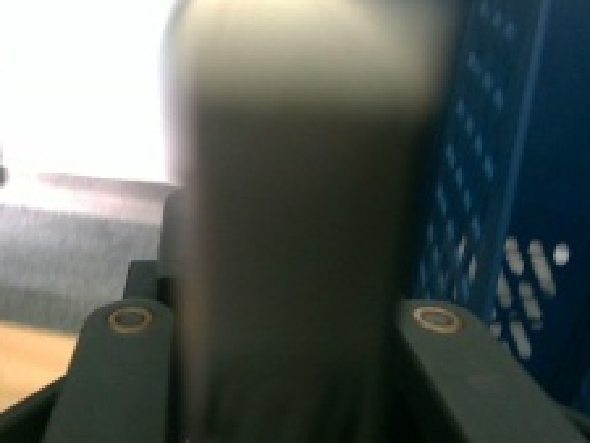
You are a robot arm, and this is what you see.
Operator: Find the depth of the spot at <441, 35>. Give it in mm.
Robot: 227 mm
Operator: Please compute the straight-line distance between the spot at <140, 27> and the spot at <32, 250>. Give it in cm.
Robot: 69 cm
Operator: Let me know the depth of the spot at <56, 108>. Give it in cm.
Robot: 167 cm
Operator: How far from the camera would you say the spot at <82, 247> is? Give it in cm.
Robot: 155 cm
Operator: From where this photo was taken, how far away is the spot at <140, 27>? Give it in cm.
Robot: 152 cm
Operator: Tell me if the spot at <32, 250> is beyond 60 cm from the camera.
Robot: yes
